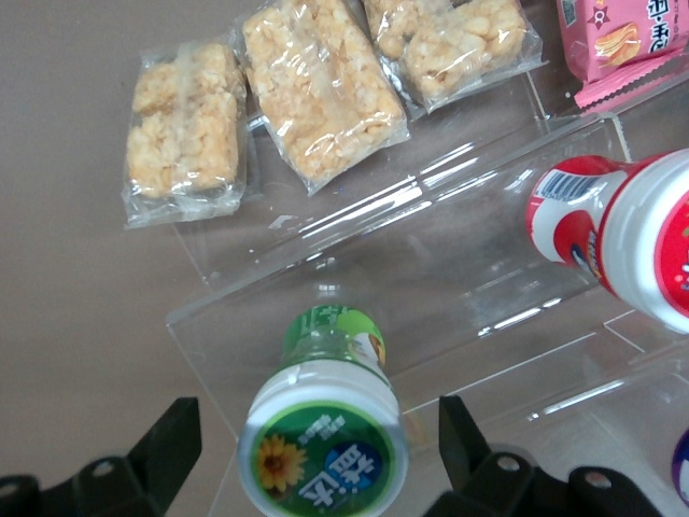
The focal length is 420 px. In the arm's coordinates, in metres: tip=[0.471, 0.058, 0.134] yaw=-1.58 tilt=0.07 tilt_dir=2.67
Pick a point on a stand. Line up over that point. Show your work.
Stand: pixel (452, 248)
Spot straight below the gripper: (323, 401)
Gap right in the picture ~ 0.071 m
Gap up in the picture ~ 0.037 m
Picture right, in the arm's axes = (cos(yaw), sin(yaw)) = (cos(-1.58), sin(-1.58)) = (-0.009, -1.000)
Picture up, in the arm's axes = (-sin(yaw), cos(yaw)) = (1.000, -0.009)
Move = gap right * picture right + gap up * picture up = 0.071 * (-0.009, -1.000) + 0.037 * (1.000, -0.009) = (0.036, -0.071) m
Goal = tip + move = (0.471, 0.058) + (0.036, -0.071) = (0.507, -0.013) m
Distance to move = sqrt(0.036**2 + (-0.071)**2) = 0.080 m
Lined up to begin with (within 0.02 m)? 0.080 >= 0.02, so no
